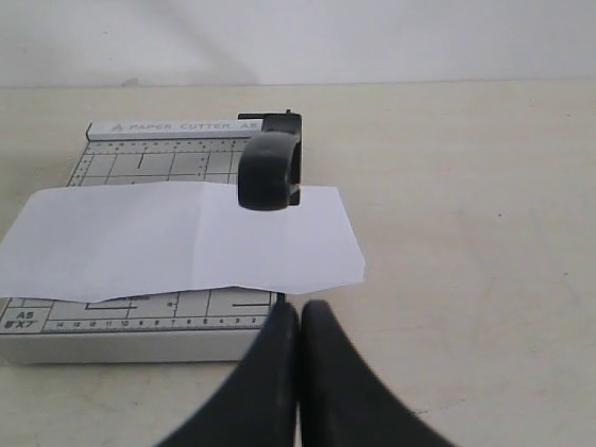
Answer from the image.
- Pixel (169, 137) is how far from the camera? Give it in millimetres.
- about 472 millimetres
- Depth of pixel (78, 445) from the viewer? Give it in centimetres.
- about 32.2 centimetres
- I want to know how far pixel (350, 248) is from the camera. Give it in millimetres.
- about 371 millimetres
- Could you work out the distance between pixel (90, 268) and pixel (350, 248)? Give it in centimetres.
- about 17.9 centimetres
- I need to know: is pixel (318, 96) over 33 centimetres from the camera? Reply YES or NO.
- YES
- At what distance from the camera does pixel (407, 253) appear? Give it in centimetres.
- about 41.7 centimetres
